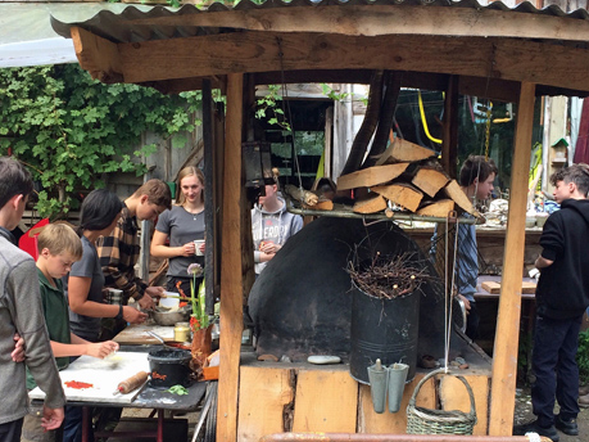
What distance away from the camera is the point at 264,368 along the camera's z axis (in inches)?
138

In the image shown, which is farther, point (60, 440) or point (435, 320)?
point (60, 440)

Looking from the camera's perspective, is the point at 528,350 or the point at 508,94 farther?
the point at 528,350

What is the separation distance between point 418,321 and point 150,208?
2.75 m

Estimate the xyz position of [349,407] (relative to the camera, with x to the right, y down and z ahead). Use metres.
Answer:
(0.28, 0.95, 3.50)

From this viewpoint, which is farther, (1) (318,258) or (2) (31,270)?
(1) (318,258)

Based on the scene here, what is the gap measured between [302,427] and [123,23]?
2.06m

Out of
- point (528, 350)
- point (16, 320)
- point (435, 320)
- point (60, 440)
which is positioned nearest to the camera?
point (16, 320)

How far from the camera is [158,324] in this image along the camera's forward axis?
210 inches

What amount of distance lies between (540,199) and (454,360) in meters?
4.60

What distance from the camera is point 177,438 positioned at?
4.34 metres

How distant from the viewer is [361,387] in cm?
350

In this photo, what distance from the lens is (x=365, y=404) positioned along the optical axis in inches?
138

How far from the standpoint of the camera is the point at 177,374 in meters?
3.84

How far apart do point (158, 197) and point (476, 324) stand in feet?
10.1

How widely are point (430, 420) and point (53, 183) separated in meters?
5.40

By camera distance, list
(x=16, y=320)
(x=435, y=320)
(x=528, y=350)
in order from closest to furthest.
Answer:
1. (x=16, y=320)
2. (x=435, y=320)
3. (x=528, y=350)

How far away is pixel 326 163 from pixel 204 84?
4.63 metres

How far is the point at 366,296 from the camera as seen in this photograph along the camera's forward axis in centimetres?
329

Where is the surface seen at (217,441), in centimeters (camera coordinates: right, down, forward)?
(-39, 111, 345)

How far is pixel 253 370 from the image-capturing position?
11.5ft

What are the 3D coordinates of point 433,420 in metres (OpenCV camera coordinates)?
(0.63, 0.91, 3.12)

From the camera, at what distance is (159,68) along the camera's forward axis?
3.46m
